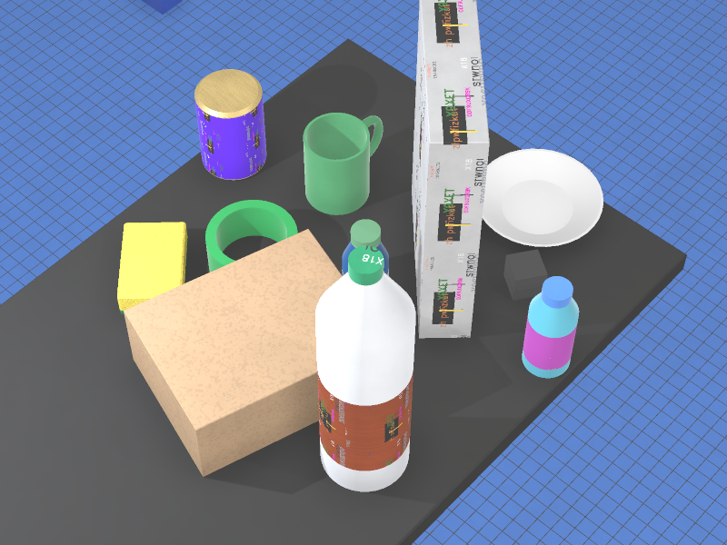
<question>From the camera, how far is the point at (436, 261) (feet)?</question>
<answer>5.0 ft</answer>
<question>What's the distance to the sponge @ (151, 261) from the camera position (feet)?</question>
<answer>5.4 ft</answer>
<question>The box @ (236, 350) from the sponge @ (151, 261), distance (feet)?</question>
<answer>0.6 ft</answer>
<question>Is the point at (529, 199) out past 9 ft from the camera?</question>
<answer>No</answer>
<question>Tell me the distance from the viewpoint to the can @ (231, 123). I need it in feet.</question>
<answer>5.5 ft</answer>
